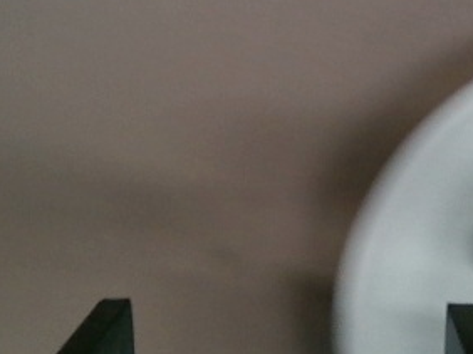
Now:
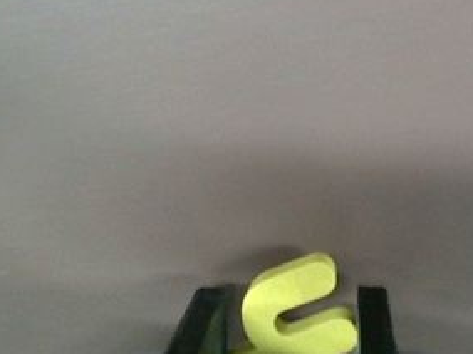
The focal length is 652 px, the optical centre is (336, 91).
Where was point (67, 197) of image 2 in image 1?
out of view
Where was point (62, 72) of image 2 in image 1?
out of view
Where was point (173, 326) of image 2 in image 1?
on the gripper
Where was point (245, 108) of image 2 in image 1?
out of view
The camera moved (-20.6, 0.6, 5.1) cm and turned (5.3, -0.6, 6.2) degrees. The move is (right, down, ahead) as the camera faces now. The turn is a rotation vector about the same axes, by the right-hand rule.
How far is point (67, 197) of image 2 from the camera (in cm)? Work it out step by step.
Same point in image 1: out of view, so can't triangulate
Estimated depth ≈ 16.5 cm
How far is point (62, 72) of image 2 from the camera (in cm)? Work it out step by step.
Same point in image 1: out of view, so can't triangulate
Estimated depth ≈ 16.3 cm
